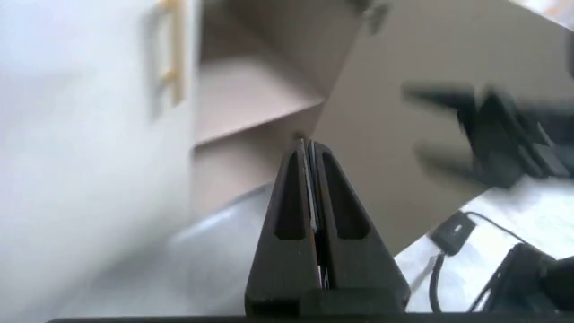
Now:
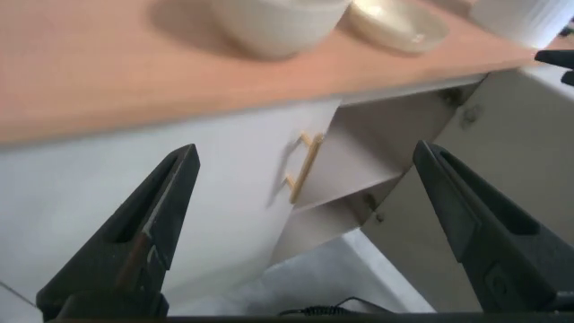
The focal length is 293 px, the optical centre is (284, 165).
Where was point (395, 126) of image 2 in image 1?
[311, 49]
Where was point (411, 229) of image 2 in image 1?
[338, 159]
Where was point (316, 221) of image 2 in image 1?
[245, 166]
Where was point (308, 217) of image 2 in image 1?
[237, 163]
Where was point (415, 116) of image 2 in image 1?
[328, 33]
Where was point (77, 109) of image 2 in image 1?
out of view
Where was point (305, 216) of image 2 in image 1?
[233, 162]
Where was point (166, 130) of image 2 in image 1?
out of view
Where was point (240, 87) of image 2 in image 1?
out of view
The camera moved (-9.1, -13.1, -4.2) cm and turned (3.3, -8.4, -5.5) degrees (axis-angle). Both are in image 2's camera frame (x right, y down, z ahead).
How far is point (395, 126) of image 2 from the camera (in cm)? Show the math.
Same point in image 1: (311, 49)
Lens distortion: small
Corrected for the turn = (311, 49) rotated by (-3.3, 8.4, 5.5) degrees = (365, 70)
Disparity in y = 70 − 126 = -56 px
Pixels from centre = 70 − 165 = -95 px
Depth = (focal length × move down − pixels from centre × move ahead) / disparity = (293 × (-13.1) − (-95) × (-4.2)) / (-56) = (-3838.3 − 399) / (-56) = -4237.3 / (-56) = 75.7 cm
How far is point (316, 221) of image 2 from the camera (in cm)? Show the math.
Same point in image 1: (245, 166)
Lens distortion: small
Corrected for the turn = (245, 166) rotated by (-3.3, 8.4, 5.5) degrees = (287, 181)
Disparity in y = 181 − 221 = -40 px
Pixels from centre = 181 − 165 = 16 px
Depth = (focal length × move down − pixels from centre × move ahead) / disparity = (293 × (-13.1) − 16 × (-4.2)) / (-40) = (-3838.3 − (-67.2)) / (-40) = -3771.1 / (-40) = 94.3 cm
